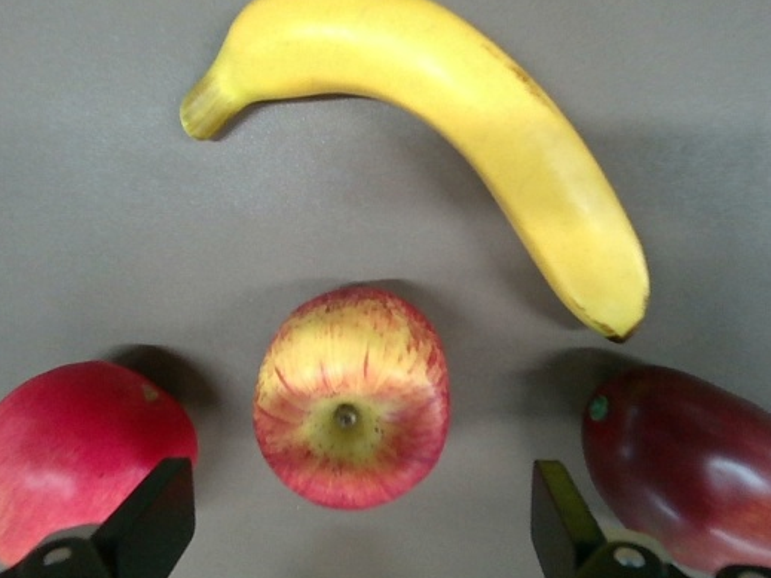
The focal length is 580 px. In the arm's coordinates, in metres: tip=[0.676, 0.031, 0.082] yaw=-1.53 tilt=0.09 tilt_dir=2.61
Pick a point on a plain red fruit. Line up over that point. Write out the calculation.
Plain red fruit: at (72, 455)
Going straight down, the gripper lands at: (370, 451)
Offset right in the picture ≈ -0.101 m
Offset up in the picture ≈ -0.002 m
Picture right, in the arm's axes = (cos(yaw), sin(yaw)) = (cos(-1.53), sin(-1.53)) = (0.041, -0.999)
Picture up, in the arm's axes = (-sin(yaw), cos(yaw)) = (0.999, 0.041)
Move = offset right * picture right + offset up * picture up = -0.101 * (0.041, -0.999) + (-0.002) * (0.999, 0.041) = (-0.006, 0.101) m
Target = tip + move = (0.676, 0.031) + (-0.006, 0.101) = (0.670, 0.132) m
Length of the move = sqrt((-0.006)^2 + 0.101^2) = 0.101 m
Already lined up (within 0.02 m)? 0.101 >= 0.02, so no
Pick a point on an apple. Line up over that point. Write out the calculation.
Apple: at (351, 394)
Going straight down, the gripper lands at: (370, 451)
Offset right in the picture ≈ -0.005 m
Offset up in the picture ≈ 0.020 m
Picture right, in the arm's axes = (cos(yaw), sin(yaw)) = (cos(-1.53), sin(-1.53)) = (0.041, -0.999)
Picture up, in the arm's axes = (-sin(yaw), cos(yaw)) = (0.999, 0.041)
Move = offset right * picture right + offset up * picture up = -0.005 * (0.041, -0.999) + 0.020 * (0.999, 0.041) = (0.020, 0.006) m
Target = tip + move = (0.676, 0.031) + (0.020, 0.006) = (0.696, 0.037) m
Length of the move = sqrt(0.020^2 + 0.006^2) = 0.021 m
Already lined up (within 0.02 m)? 0.021 >= 0.02, so no
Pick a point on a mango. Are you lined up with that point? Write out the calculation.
Mango: at (727, 479)
Going straight down, the gripper lands at: (370, 451)
Offset right in the picture ≈ 0.120 m
Offset up in the picture ≈ -0.014 m
Picture right, in the arm's axes = (cos(yaw), sin(yaw)) = (cos(-1.53), sin(-1.53)) = (0.041, -0.999)
Picture up, in the arm's axes = (-sin(yaw), cos(yaw)) = (0.999, 0.041)
Move = offset right * picture right + offset up * picture up = 0.120 * (0.041, -0.999) + (-0.014) * (0.999, 0.041) = (-0.009, -0.120) m
Target = tip + move = (0.676, 0.031) + (-0.009, -0.120) = (0.667, -0.089) m
Length of the move = sqrt((-0.009)^2 + (-0.120)^2) = 0.120 m
Lined up (within 0.02 m)? 0.120 >= 0.02, so no
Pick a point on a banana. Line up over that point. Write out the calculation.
Banana: at (470, 134)
Going straight down, the gripper lands at: (370, 451)
Offset right in the picture ≈ 0.035 m
Offset up in the picture ≈ 0.102 m
Picture right, in the arm's axes = (cos(yaw), sin(yaw)) = (cos(-1.53), sin(-1.53)) = (0.041, -0.999)
Picture up, in the arm's axes = (-sin(yaw), cos(yaw)) = (0.999, 0.041)
Move = offset right * picture right + offset up * picture up = 0.035 * (0.041, -0.999) + 0.102 * (0.999, 0.041) = (0.103, -0.031) m
Target = tip + move = (0.676, 0.031) + (0.103, -0.031) = (0.779, 0.000) m
Length of the move = sqrt(0.103^2 + (-0.031)^2) = 0.108 m
Already lined up (within 0.02 m)? 0.108 >= 0.02, so no
